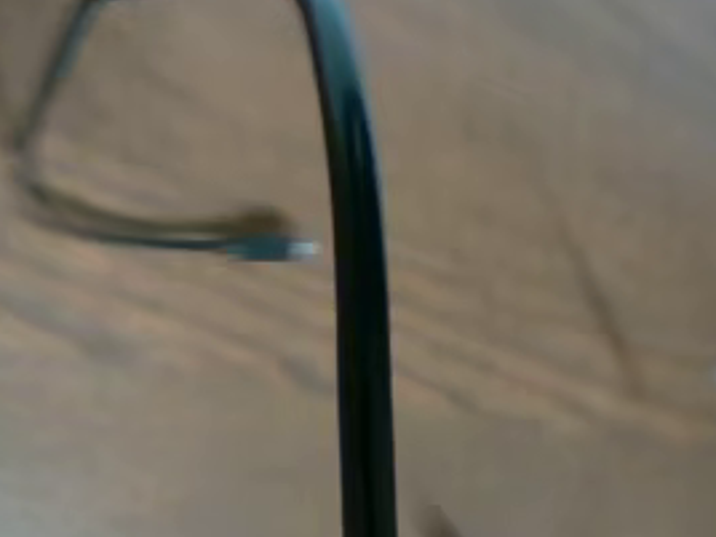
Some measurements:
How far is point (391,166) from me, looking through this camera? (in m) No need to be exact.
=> Around 0.39 metres.
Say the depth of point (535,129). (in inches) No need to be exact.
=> 17 inches from the camera.
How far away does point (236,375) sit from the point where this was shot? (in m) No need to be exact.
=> Point (236,375) sits about 0.33 metres away.
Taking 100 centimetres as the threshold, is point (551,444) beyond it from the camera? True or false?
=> false
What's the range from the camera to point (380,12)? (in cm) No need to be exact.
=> Depth: 38 centimetres.
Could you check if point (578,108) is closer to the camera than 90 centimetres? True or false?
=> true
